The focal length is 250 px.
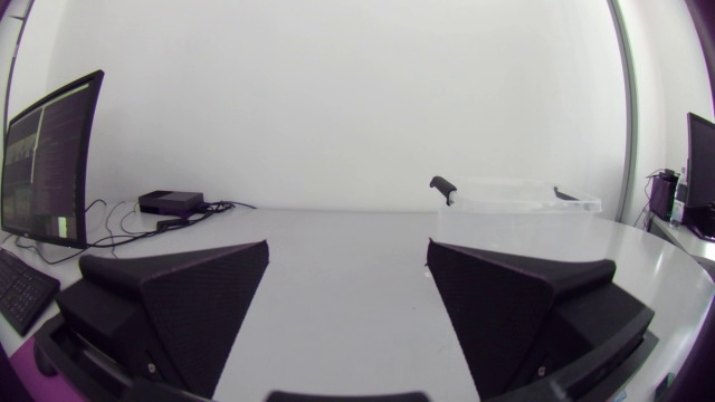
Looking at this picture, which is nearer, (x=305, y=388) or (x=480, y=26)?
(x=305, y=388)

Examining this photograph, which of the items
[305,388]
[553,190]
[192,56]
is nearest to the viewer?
[305,388]

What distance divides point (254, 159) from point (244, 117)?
141 millimetres

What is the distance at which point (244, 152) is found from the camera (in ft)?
2.572

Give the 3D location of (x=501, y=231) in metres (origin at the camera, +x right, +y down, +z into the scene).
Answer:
(0.197, 0.064, 0.277)

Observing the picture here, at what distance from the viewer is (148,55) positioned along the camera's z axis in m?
0.712

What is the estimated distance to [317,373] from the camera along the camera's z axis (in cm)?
22.0

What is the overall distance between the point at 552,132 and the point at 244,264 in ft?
3.555

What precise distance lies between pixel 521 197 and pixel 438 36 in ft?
1.878

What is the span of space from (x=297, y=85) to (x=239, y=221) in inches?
17.66

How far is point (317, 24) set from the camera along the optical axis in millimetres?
694

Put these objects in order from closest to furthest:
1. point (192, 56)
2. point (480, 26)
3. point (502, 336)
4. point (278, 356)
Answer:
1. point (502, 336)
2. point (278, 356)
3. point (480, 26)
4. point (192, 56)

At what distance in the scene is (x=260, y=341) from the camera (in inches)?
10.33

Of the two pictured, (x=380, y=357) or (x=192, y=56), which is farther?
(x=192, y=56)

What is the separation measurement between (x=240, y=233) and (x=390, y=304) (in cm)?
41.9

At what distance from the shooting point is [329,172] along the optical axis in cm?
79.1

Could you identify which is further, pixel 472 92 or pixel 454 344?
pixel 472 92

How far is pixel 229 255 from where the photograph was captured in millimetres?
73

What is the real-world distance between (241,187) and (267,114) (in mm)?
259

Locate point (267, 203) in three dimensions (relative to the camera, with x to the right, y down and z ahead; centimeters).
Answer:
(-26.5, 7.3, 81.6)

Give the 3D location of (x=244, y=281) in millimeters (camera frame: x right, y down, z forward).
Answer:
(-36, 35, 80)

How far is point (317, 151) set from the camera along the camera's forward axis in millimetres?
778

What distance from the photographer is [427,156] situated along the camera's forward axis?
0.773 meters
